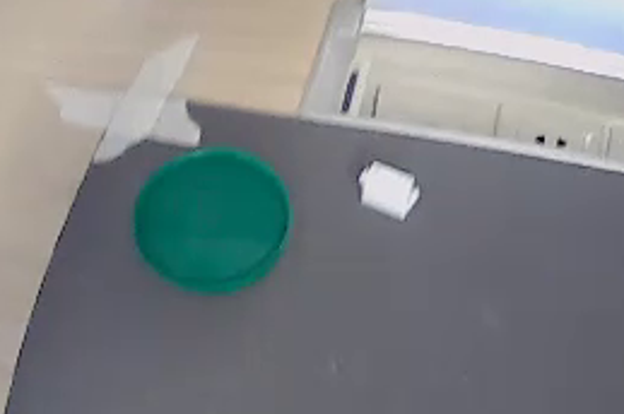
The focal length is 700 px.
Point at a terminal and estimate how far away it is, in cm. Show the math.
Position in the image: (389, 193)
Edge pixels: (360, 180), (417, 201)
Size in pixels = sqrt((417 - 360)^2 + (201 - 180)^2) = 61 px
Actual size: about 3.1 cm
Distance from the camera = focal length * actual size / size in pixels = 700 * 3.1 / 61 = 35.6 cm
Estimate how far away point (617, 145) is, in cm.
49.6
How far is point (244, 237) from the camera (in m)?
0.344
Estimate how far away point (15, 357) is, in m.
0.290
